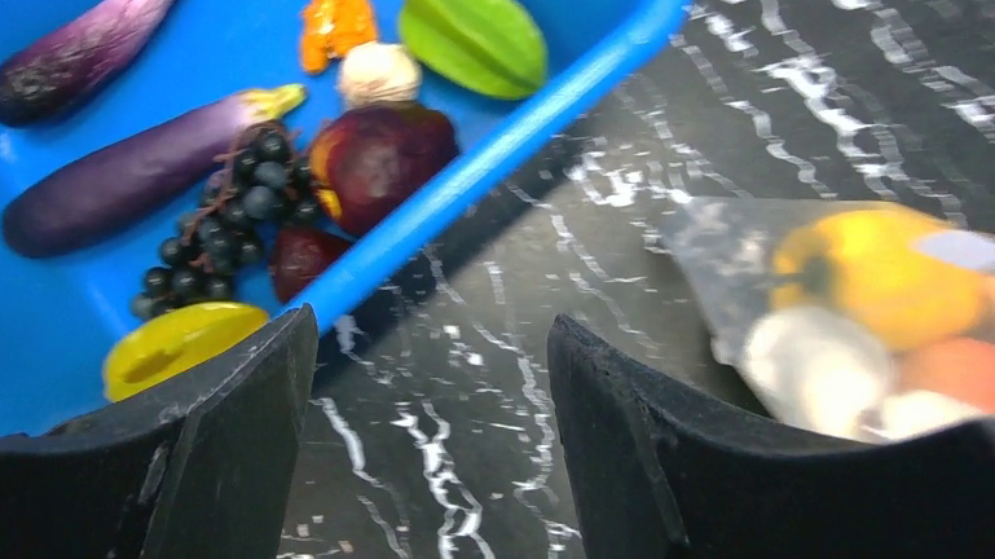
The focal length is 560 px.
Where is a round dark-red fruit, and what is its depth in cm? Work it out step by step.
Location: (383, 155)
Edges: (333, 190), (430, 109)
Apparent span = sqrt((430 - 333)^2 + (190 - 109)^2) = 126 px
Real span: about 6.9 cm
Distance from the camera = focal length * real span / apparent span = 560 * 6.9 / 126 = 30.7 cm
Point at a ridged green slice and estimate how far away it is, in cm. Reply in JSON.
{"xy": [474, 31], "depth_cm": 30.5}
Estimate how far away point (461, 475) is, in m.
0.337
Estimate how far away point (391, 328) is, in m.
0.349
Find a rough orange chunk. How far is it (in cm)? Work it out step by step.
Location: (338, 5)
Edges: (310, 2), (372, 8)
Apparent span = sqrt((372 - 310)^2 + (8 - 2)^2) = 62 px
Real span: about 4.0 cm
Distance from the camera = focal length * real span / apparent span = 560 * 4.0 / 62 = 36.1 cm
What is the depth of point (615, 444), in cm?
9.1
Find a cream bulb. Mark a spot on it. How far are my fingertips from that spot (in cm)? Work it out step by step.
Where the fingertips would meet: pixel (428, 324), depth: about 14.9 cm
Cream bulb: pixel (379, 71), depth: about 31.9 cm
Ahead = object depth - fingertip depth = 31.9 - 14.9 = 17.0 cm
Right of the fingertips: about -3.0 cm
Down from the fingertips: about -12.3 cm
Straight-line distance = sqrt(ahead^2 + right^2 + down^2) = sqrt(17.0^2 + (-3.0)^2 + (-12.3)^2) = 21.2 cm
